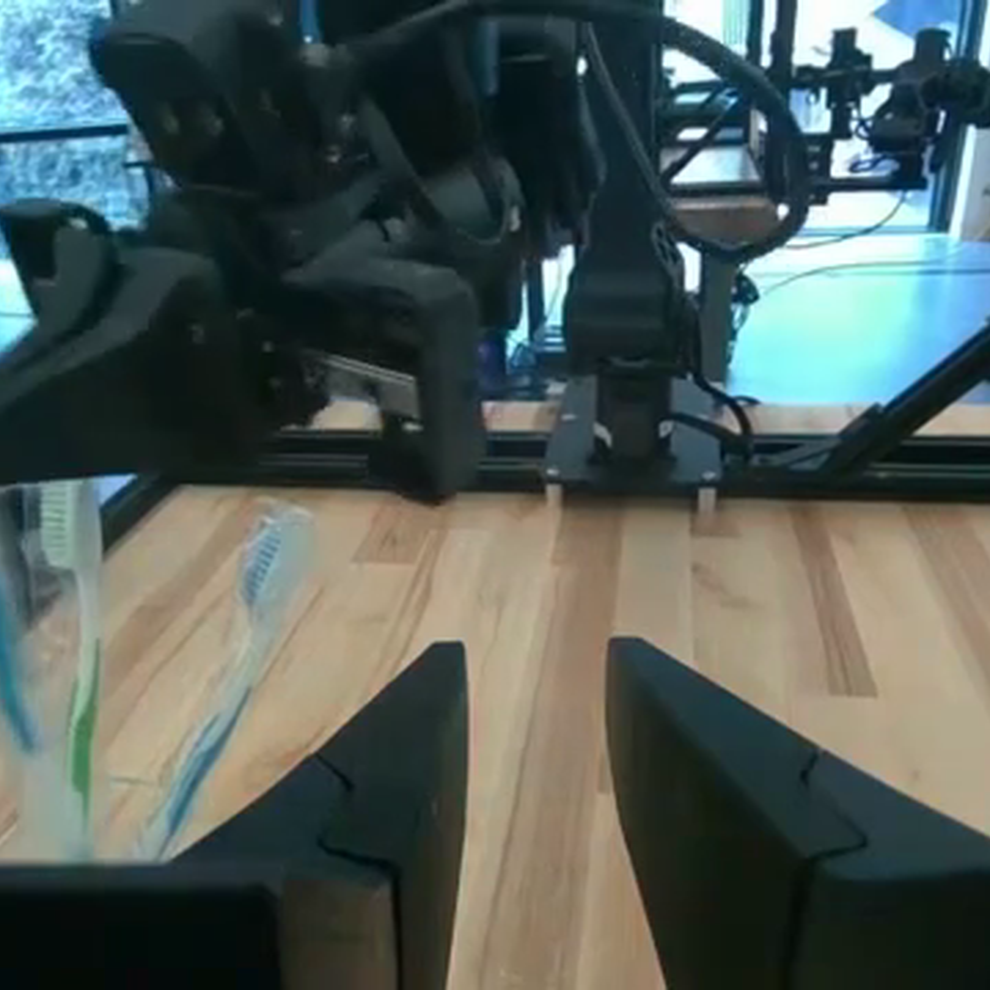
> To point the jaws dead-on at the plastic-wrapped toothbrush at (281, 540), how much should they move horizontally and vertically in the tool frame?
left by 2.7 in and down by 2.1 in
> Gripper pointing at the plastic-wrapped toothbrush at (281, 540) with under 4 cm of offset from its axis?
no
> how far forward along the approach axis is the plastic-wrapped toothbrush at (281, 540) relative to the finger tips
~6.6 in
